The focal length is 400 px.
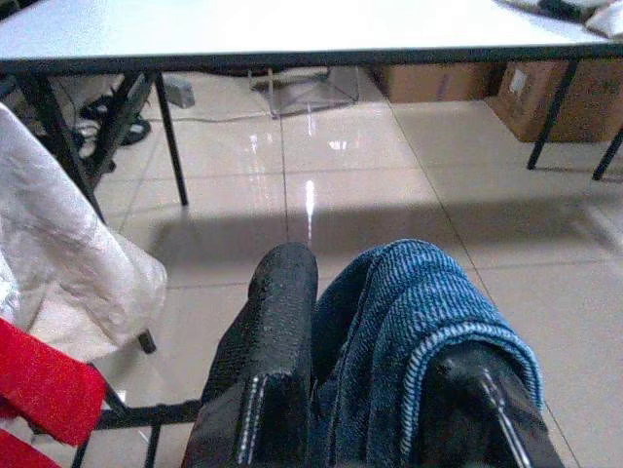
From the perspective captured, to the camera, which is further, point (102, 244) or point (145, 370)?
point (145, 370)

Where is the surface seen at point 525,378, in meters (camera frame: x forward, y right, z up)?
(0.063, 0.033, -0.023)

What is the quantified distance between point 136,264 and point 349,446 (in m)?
0.52

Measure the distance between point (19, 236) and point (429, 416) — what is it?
42.5cm

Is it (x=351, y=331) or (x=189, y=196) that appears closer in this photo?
(x=351, y=331)

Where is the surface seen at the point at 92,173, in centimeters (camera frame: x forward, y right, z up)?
(68.5, -38.3, 10.6)

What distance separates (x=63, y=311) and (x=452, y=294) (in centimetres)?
55.2

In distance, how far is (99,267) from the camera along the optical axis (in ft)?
1.50

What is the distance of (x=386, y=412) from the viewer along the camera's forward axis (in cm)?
6.3

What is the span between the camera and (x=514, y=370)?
2.43 inches

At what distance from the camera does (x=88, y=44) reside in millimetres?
486

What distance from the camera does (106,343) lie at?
53.2cm

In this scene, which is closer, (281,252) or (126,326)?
(281,252)

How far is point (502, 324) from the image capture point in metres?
0.06

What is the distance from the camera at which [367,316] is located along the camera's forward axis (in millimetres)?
81

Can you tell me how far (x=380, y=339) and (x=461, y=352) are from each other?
1.6 centimetres

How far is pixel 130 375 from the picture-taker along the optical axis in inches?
34.40

